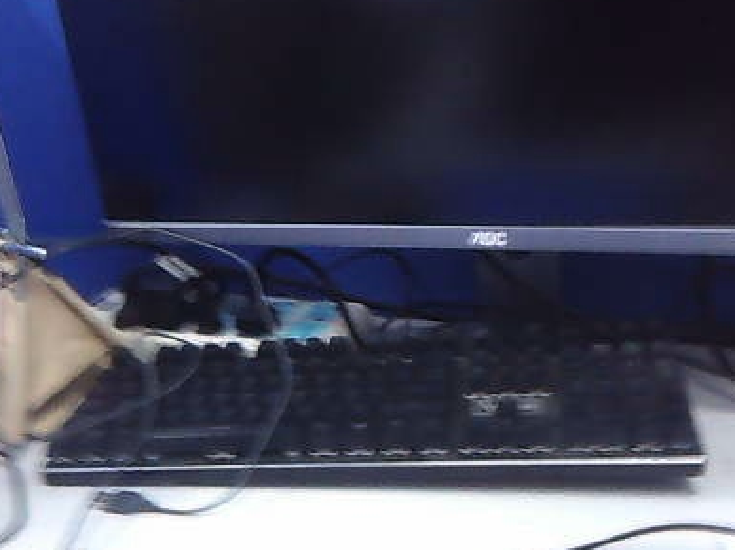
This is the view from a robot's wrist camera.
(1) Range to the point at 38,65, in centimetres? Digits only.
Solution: 76.9
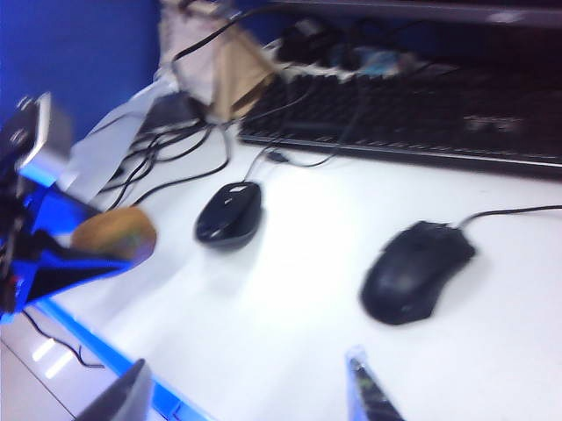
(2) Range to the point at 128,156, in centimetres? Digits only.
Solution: 60.2
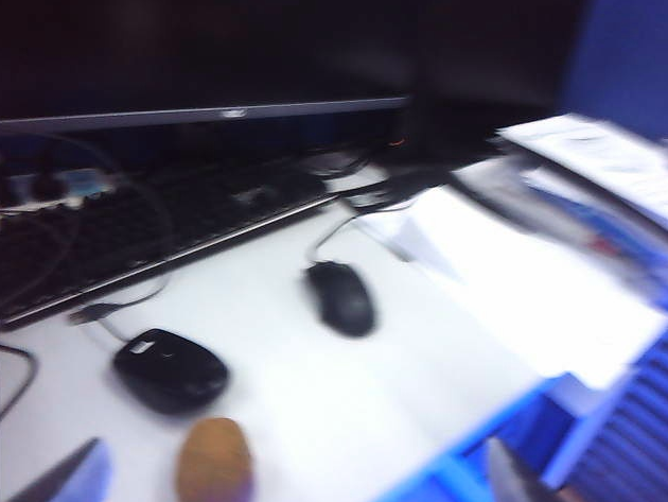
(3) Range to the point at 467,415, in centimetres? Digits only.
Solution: 43.2
